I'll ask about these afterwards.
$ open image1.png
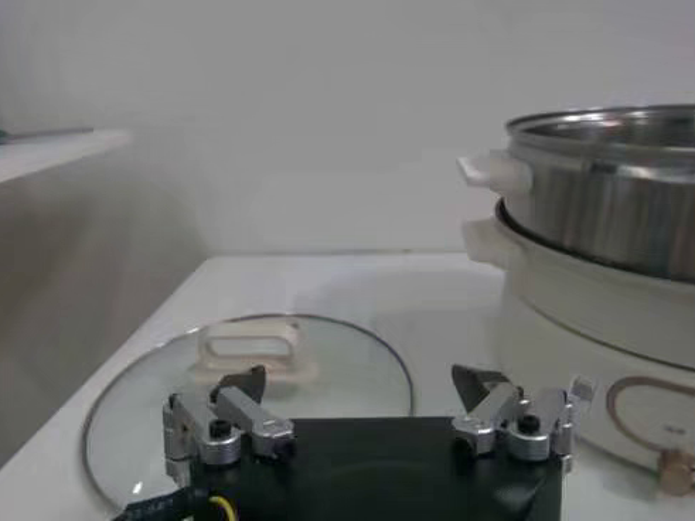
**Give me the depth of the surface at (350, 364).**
0.453 m

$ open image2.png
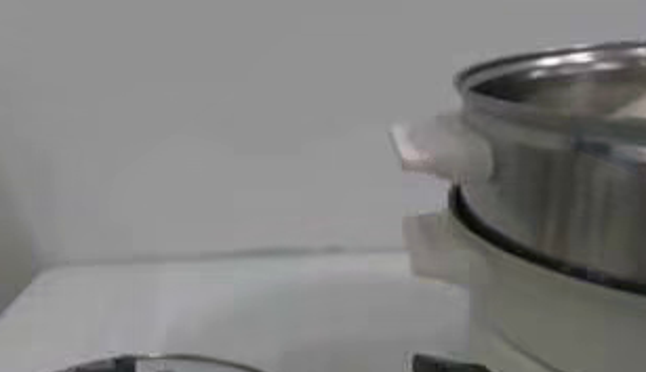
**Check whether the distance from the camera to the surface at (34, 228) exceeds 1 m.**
no

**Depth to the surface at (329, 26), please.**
0.683 m

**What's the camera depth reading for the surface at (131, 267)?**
0.723 m

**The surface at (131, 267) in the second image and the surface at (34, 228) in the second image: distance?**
0.118 m

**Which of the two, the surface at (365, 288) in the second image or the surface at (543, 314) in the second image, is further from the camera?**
the surface at (365, 288) in the second image

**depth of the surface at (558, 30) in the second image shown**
0.695 m

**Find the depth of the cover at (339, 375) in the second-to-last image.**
0.438 m

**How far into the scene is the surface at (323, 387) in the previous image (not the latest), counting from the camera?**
0.425 m

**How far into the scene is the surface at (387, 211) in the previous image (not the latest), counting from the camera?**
0.713 m

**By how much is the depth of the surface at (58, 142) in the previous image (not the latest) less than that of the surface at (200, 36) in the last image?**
0.159 m

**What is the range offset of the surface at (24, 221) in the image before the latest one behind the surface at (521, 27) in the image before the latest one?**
0.145 m

